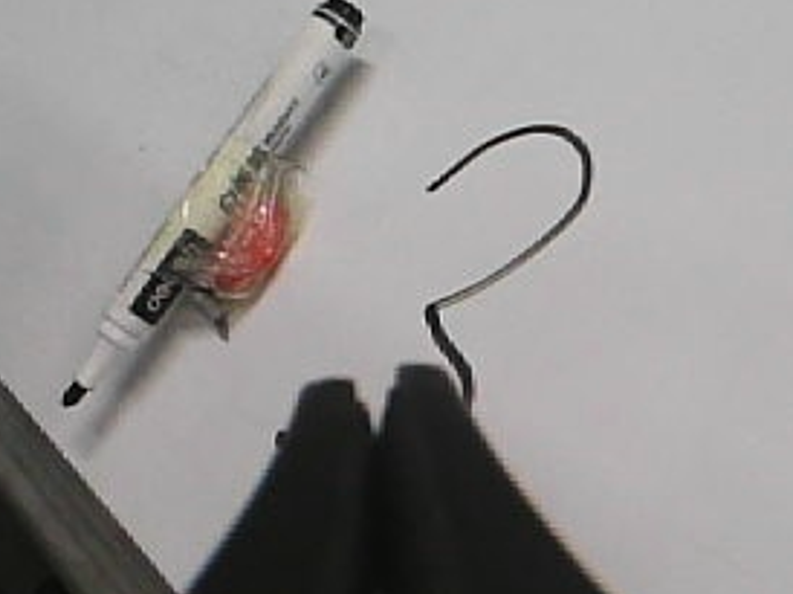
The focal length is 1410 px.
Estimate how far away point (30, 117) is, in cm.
52.0
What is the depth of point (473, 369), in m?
0.342
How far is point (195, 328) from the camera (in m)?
0.406
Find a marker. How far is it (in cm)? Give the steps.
Pixel: (290, 97)
Endpoints: (72, 405), (352, 8)
Apparent size = sqrt((352 - 72)^2 + (405 - 8)^2) = 486 px
Physical size ≈ 13.6 cm
Depth = focal length * physical size / apparent size = 1410 * 13.6 / 486 = 39.5 cm
